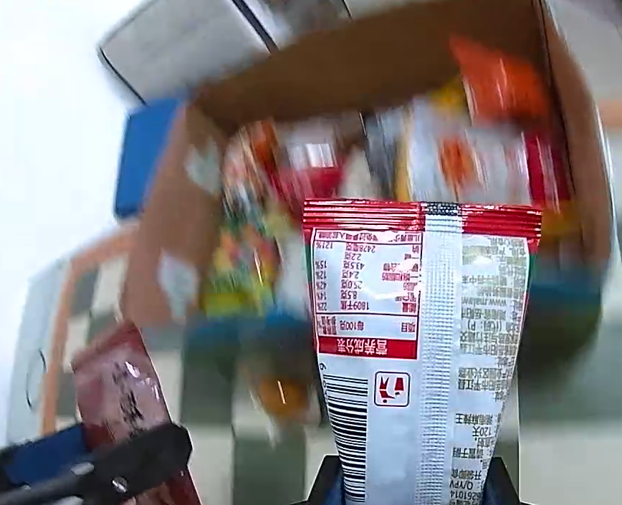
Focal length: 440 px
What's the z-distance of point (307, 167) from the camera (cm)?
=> About 37.1cm from the camera.
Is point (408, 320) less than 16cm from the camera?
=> yes
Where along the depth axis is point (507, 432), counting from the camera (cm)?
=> Its depth is about 25.4cm.
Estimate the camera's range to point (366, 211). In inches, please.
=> Point (366, 211) sits about 3.6in away.
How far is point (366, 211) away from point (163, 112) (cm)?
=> Around 109.7cm, point to point.
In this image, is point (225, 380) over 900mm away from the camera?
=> no
